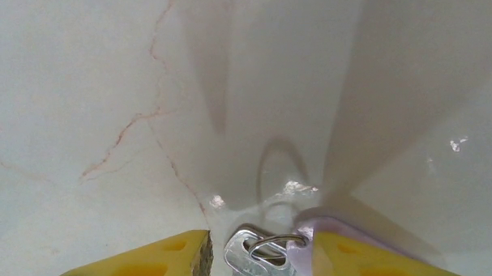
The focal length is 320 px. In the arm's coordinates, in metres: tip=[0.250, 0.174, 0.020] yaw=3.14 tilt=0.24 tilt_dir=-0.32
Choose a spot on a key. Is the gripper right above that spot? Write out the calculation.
Key: at (254, 274)
Where the gripper would land: (268, 228)
Offset right in the image ≈ -0.004 m
Offset up in the image ≈ -0.021 m
Image right, in the arm's axes = (cos(yaw), sin(yaw)) = (cos(3.14), sin(3.14)) = (-1.000, 0.002)
Image up, in the arm's axes = (-sin(yaw), cos(yaw)) = (-0.002, -1.000)
Move = offset right * image right + offset up * image up = -0.004 * (-1.000, 0.002) + (-0.021) * (-0.002, -1.000) = (0.004, 0.021) m
Target = tip + move = (0.250, 0.174) + (0.004, 0.021) = (0.254, 0.195) m
Distance to move = sqrt(0.004^2 + 0.021^2) = 0.021 m
Lined up (within 0.02 m)? 0.021 >= 0.02, so no
